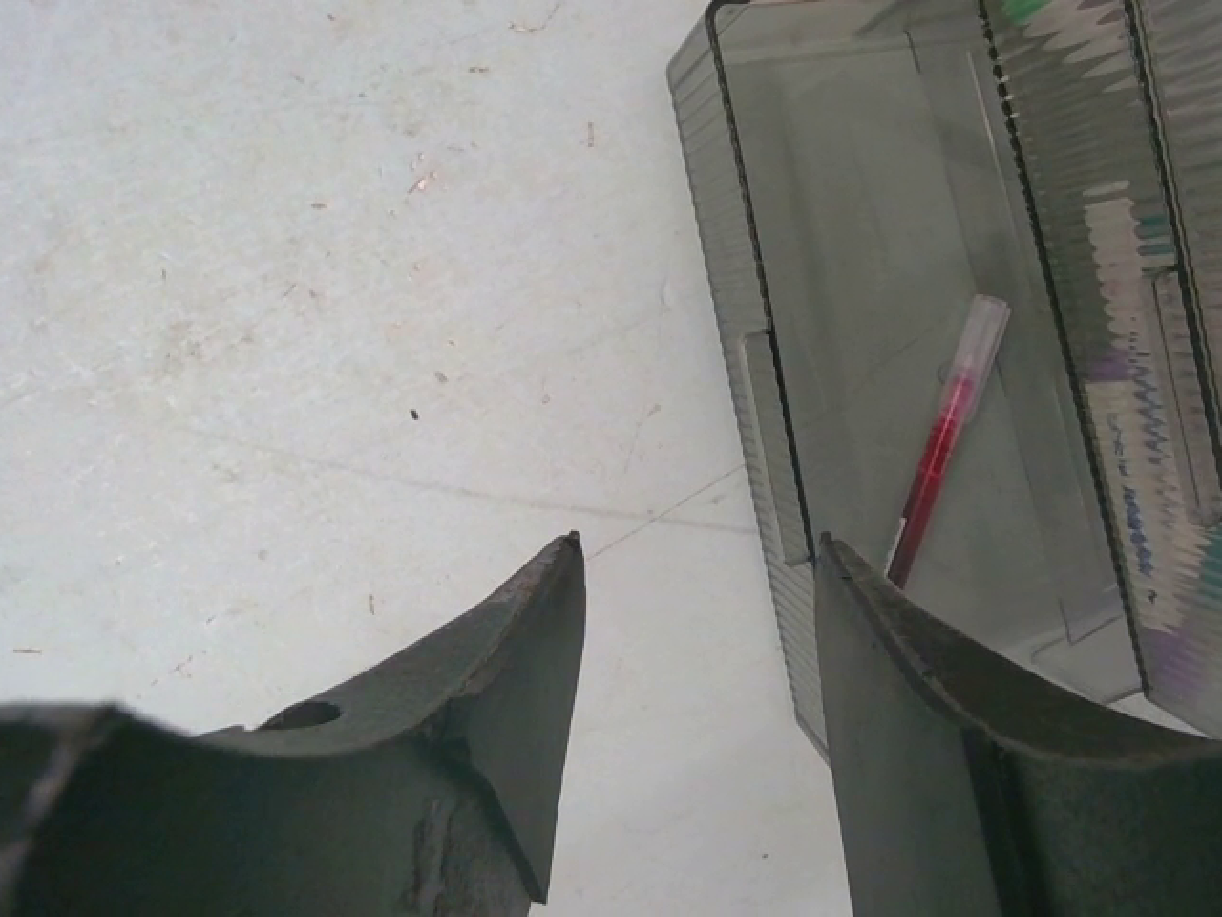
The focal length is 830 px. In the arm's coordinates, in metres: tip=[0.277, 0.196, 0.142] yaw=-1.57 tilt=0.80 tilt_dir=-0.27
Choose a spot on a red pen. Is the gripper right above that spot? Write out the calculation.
Red pen: at (990, 314)
Going straight down, the gripper lands at: (596, 458)
Gap right in the picture ≈ 0.142 m
Gap up in the picture ≈ 0.050 m
Picture right, in the arm's axes = (cos(yaw), sin(yaw)) = (cos(-1.57), sin(-1.57)) = (0.001, -1.000)
Picture up, in the arm's axes = (-sin(yaw), cos(yaw)) = (1.000, 0.001)
Move = gap right · picture right + gap up · picture up = 0.142 · (0.001, -1.000) + 0.050 · (1.000, 0.001) = (0.050, -0.142) m
New position = tip + move = (0.277, 0.196) + (0.050, -0.142) = (0.327, 0.054) m
Length of the move = √(0.050² + (-0.142)²) = 0.151 m
Lined up (within 0.02 m)? 0.151 ≥ 0.02, so no
